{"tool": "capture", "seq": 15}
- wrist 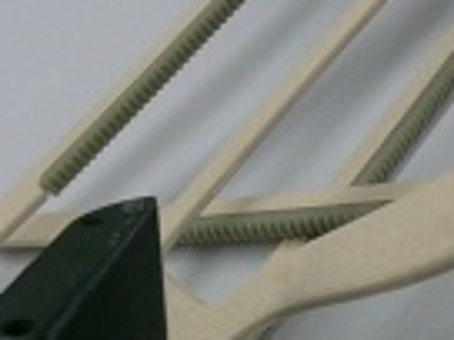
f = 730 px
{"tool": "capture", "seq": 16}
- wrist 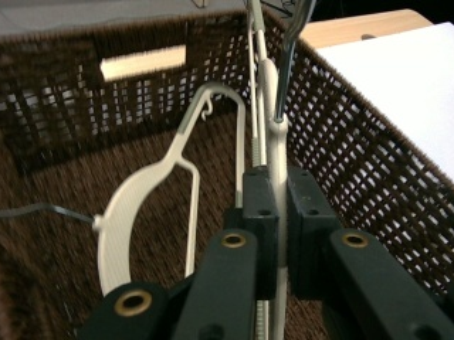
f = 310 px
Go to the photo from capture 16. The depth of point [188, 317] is 0.05 meters.
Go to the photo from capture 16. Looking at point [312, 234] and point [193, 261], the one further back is point [193, 261].
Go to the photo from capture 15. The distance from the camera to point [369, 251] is 0.13 meters.
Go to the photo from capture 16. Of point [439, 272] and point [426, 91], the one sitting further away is point [426, 91].
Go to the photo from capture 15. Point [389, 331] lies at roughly 0.15 meters from the camera.
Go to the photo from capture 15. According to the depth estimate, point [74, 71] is 0.28 meters from the camera.
